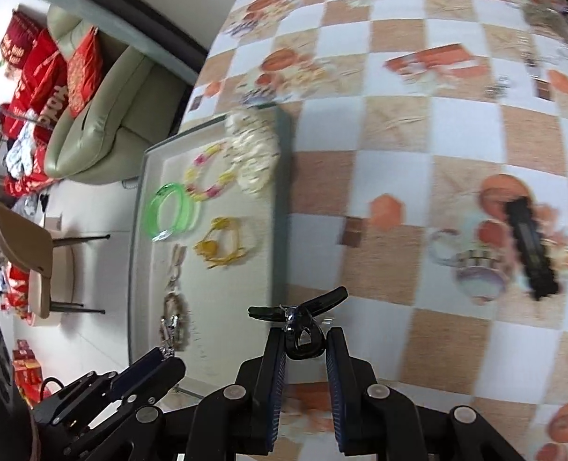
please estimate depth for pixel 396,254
about 21.5 cm
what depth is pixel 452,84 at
about 21.5 cm
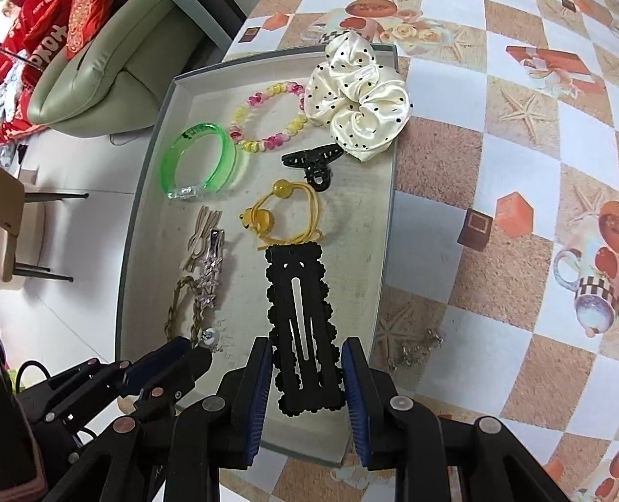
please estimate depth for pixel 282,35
about 25.3 cm
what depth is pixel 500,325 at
about 16.2 cm
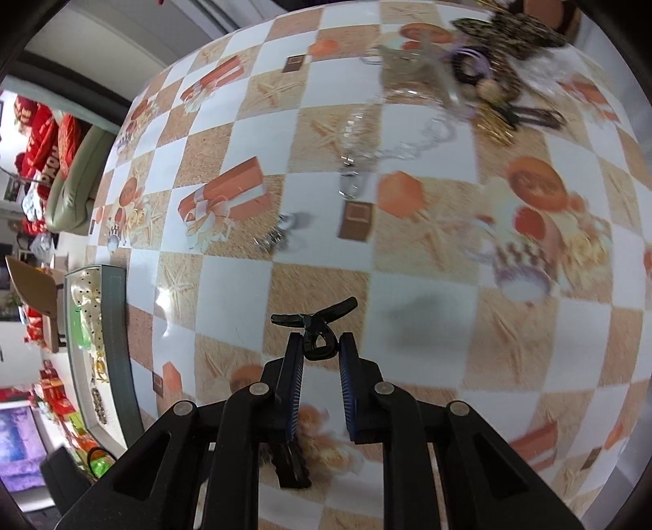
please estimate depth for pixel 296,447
about 14.9 cm
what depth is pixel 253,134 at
about 18.1 cm
